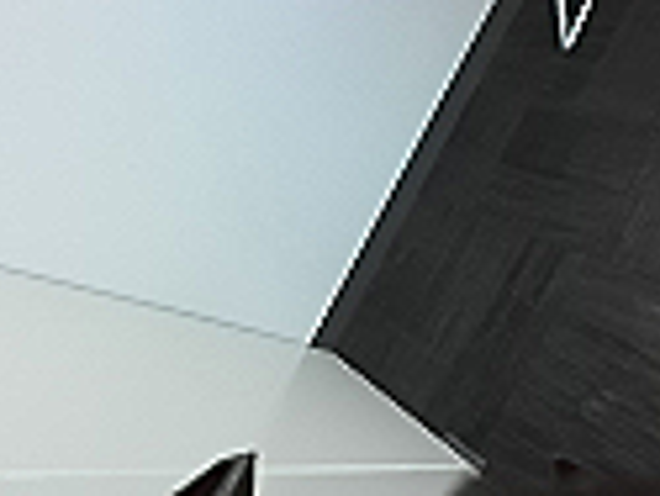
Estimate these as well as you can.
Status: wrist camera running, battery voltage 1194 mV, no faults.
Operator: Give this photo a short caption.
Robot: Tilted view of a plain room corner
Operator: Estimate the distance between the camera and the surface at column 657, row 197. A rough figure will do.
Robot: 97cm
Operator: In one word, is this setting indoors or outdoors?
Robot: Indoors
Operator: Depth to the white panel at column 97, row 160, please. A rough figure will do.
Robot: 86cm
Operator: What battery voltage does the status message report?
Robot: The status message reports a battery voltage of 1194 mV.
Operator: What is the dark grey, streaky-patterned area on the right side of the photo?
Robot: Probably a carpeted floor
